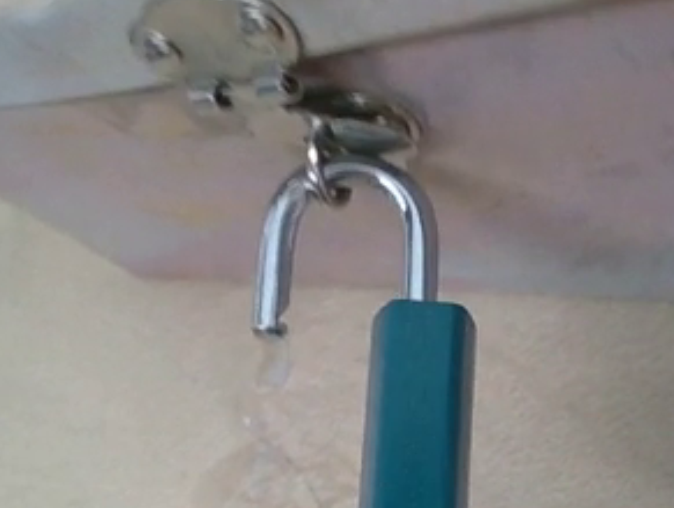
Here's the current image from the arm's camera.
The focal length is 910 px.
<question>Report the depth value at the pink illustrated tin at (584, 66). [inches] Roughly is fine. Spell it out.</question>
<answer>three inches</answer>
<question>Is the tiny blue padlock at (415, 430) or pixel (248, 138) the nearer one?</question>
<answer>the tiny blue padlock at (415, 430)</answer>
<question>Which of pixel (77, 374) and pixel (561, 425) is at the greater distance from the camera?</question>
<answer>pixel (77, 374)</answer>
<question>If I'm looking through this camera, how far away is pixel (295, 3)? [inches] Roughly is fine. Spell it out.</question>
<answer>four inches</answer>
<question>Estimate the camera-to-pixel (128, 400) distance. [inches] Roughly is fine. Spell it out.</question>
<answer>eight inches</answer>
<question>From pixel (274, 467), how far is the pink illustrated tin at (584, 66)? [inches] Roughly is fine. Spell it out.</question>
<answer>four inches</answer>
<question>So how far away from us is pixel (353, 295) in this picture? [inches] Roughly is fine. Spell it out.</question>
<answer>seven inches</answer>
